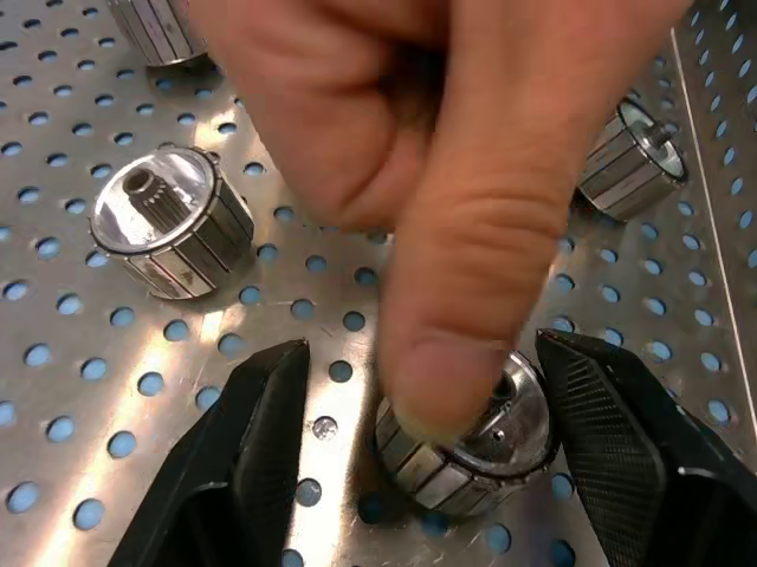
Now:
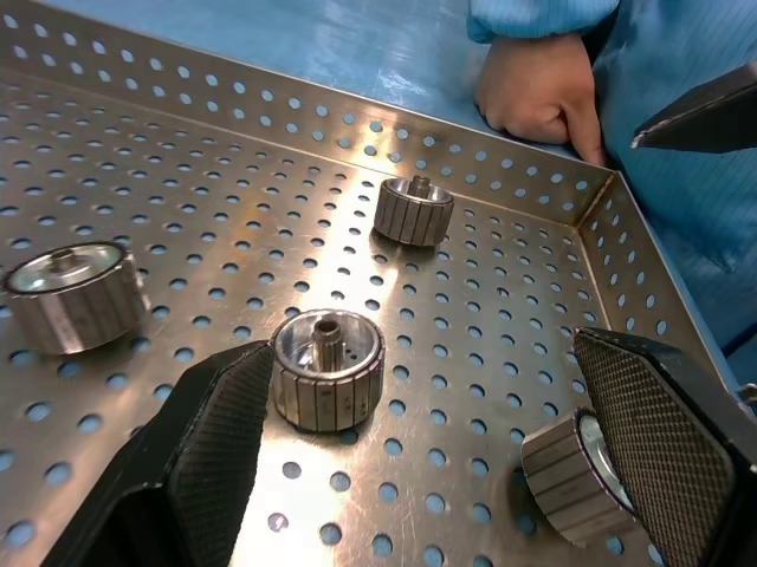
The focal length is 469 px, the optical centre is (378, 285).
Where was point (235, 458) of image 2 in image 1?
on the gripper
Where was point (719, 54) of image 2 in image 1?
out of view
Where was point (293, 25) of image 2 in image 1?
out of view
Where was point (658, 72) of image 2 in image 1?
out of view
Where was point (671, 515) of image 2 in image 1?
on the gripper
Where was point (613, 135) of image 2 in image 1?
out of view
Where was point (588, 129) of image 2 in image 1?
out of view
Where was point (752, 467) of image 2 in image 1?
on the gripper
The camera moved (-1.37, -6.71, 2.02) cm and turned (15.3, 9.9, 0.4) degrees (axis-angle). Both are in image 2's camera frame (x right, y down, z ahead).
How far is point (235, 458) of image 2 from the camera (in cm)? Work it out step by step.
Match in image 1: it moves with the camera, so can't triangulate
Depth: about 7.9 cm
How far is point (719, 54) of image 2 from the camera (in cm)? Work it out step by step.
Match in image 1: out of view, so can't triangulate
Depth: about 26.8 cm
